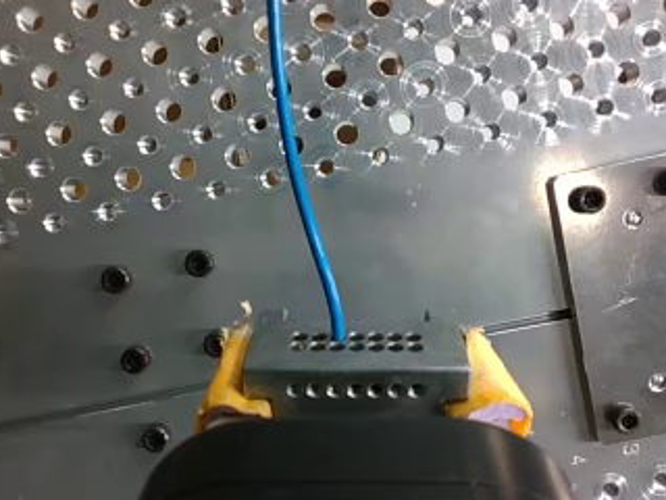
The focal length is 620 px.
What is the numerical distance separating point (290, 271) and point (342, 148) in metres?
0.05

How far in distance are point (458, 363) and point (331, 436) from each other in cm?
4.0

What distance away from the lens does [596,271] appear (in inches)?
8.75

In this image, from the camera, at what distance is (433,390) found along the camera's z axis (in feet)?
0.37

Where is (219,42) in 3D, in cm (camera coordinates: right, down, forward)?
(-4.0, -7.3, 22.5)

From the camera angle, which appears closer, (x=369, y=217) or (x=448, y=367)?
(x=448, y=367)

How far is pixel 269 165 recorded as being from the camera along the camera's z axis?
0.742 feet

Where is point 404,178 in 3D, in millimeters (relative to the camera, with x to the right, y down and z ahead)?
(26, -26, 225)

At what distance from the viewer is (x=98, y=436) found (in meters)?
0.24

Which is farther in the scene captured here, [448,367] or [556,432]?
[556,432]

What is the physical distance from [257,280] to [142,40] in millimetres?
93

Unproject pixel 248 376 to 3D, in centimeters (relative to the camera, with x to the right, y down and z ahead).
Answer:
(-1.5, 2.3, 11.4)

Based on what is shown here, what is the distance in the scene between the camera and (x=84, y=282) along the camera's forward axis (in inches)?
9.12

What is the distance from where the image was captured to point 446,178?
22.5cm

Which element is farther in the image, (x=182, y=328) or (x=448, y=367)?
(x=182, y=328)

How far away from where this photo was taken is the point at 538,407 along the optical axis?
23.2 centimetres

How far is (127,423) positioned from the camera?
9.29 inches

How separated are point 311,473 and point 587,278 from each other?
0.17 m

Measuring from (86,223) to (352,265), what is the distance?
0.320 feet

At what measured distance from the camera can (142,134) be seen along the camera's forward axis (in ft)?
0.74

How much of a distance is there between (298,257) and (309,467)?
0.15 metres
